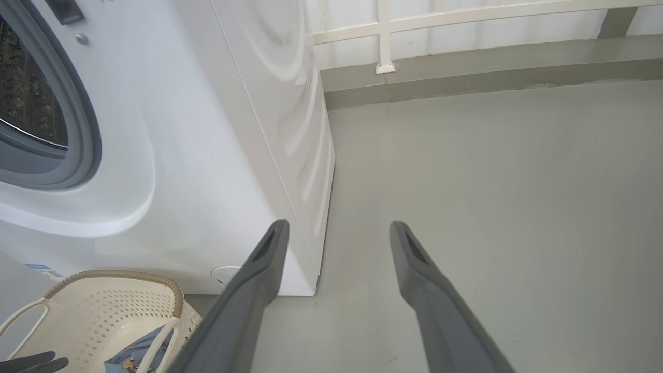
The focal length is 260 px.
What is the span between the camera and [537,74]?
807mm

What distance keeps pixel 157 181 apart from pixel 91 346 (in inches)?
17.01

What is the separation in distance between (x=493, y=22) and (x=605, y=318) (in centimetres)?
99.7

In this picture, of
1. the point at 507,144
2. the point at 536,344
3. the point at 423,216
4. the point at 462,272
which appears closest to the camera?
the point at 536,344

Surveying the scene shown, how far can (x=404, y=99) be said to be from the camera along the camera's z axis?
35.70 inches

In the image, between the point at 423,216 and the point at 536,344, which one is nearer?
the point at 536,344

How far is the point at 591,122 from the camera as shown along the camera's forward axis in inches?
25.68

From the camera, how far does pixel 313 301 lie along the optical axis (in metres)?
0.44

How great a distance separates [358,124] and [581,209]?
612 mm

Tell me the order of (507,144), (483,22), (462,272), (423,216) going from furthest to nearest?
1. (483,22)
2. (507,144)
3. (423,216)
4. (462,272)

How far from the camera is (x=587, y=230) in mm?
435

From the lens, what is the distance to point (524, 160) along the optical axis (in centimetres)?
59.5

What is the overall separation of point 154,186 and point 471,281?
0.47 metres

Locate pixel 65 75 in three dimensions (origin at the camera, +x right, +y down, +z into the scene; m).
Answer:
(-0.230, -0.097, 0.205)

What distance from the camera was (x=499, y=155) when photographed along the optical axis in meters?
0.63

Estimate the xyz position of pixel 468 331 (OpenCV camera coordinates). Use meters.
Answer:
(0.033, 0.034, 0.058)

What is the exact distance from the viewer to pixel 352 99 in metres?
0.92

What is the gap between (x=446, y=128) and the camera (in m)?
0.76

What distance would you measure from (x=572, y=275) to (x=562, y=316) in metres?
0.08

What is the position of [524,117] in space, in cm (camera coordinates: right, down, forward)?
(57.4, -20.4, 72.3)

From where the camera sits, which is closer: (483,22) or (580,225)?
(580,225)

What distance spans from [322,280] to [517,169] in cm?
51.3

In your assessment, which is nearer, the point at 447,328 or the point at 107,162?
the point at 447,328
